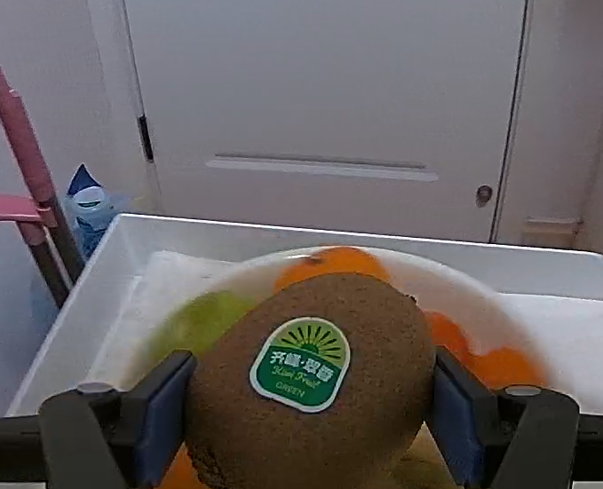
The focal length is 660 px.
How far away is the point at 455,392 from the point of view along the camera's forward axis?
0.120m

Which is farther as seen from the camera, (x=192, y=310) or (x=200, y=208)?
(x=200, y=208)

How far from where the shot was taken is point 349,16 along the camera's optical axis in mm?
1152

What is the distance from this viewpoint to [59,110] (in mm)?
1137

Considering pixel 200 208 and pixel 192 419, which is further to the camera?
pixel 200 208

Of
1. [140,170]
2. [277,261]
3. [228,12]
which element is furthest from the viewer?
[140,170]

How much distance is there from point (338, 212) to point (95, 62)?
0.614 m

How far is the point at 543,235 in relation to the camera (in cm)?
141.8

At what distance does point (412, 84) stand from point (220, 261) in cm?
95.1

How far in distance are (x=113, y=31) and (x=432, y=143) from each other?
0.677 meters

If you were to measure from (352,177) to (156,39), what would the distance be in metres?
0.496

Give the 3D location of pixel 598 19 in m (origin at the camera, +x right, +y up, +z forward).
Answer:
(0.536, 0.401, 1.064)

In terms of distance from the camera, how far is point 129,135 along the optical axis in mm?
1390

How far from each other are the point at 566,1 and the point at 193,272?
0.976m

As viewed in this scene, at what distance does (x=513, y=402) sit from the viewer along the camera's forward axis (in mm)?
107

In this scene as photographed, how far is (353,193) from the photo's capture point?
4.663 feet

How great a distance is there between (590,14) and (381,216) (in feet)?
2.063

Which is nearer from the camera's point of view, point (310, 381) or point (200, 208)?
point (310, 381)

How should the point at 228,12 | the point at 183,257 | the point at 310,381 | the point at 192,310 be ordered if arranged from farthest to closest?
the point at 228,12 > the point at 183,257 > the point at 192,310 > the point at 310,381

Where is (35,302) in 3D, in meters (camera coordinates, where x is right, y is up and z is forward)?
(-0.479, -0.107, 1.126)

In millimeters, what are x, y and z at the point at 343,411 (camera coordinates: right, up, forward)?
(8, -32, 125)

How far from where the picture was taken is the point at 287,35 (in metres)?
1.197

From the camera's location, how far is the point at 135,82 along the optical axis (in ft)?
4.299
